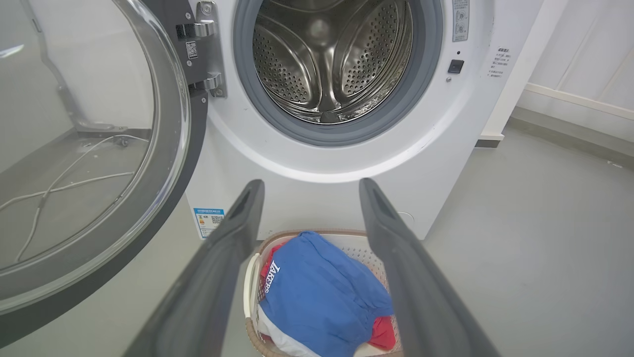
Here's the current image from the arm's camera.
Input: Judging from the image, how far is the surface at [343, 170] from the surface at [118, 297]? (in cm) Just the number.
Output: 57.3
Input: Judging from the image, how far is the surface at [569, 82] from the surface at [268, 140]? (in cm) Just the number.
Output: 188.4
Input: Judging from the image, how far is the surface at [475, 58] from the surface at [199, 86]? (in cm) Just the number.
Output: 45.4
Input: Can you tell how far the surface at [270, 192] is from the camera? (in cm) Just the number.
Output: 53.4
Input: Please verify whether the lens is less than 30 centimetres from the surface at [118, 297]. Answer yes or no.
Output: no
